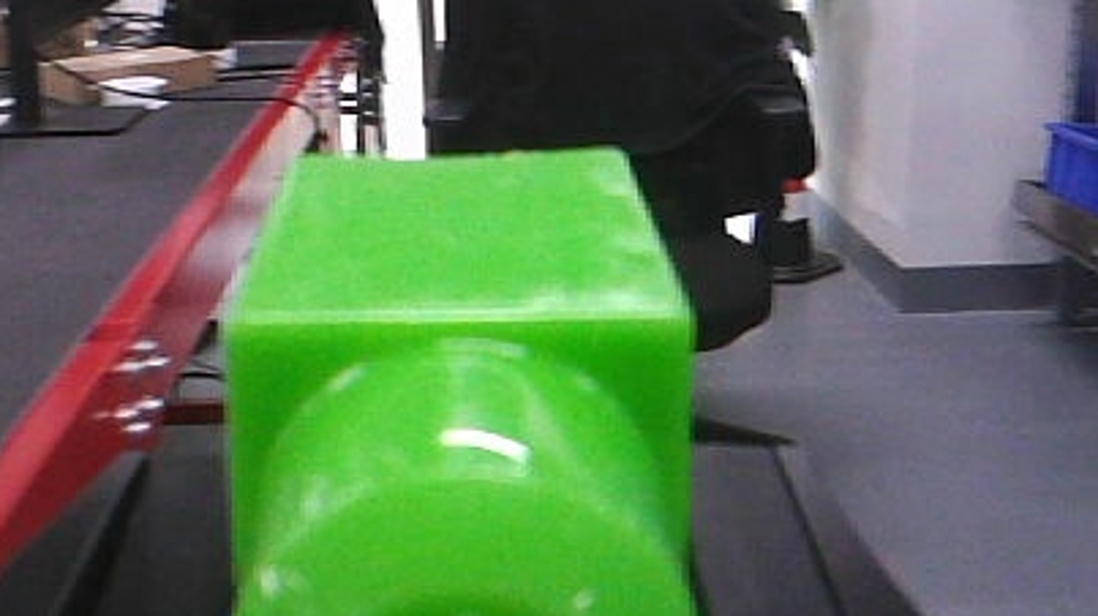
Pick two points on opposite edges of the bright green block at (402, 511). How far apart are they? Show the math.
Actual size ≈ 3.0 cm
Endpoints: (232, 511), (690, 511)
Apparent size = 690 − 232 = 458 px
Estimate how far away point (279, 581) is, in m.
0.078
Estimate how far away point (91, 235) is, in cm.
127.8
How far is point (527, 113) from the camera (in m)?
2.314
